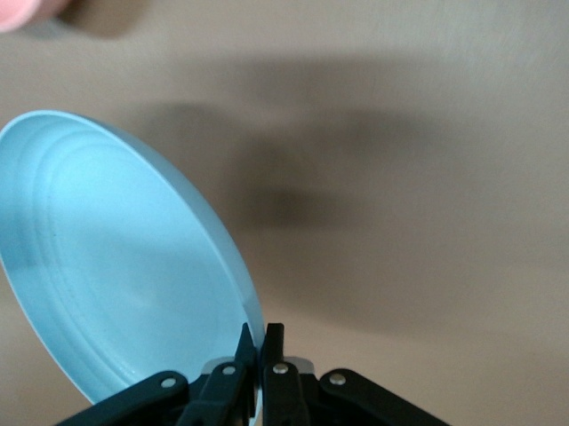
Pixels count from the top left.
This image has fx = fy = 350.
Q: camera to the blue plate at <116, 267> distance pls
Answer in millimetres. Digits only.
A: 195
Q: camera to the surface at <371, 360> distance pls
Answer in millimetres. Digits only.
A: 345
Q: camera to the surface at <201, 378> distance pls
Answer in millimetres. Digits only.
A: 120
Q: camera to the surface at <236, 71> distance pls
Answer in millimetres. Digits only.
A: 266
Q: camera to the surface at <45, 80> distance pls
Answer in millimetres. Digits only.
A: 316
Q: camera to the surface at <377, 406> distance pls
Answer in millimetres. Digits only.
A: 95
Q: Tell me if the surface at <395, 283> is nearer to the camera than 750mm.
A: Yep
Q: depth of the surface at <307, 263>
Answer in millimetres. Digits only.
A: 319
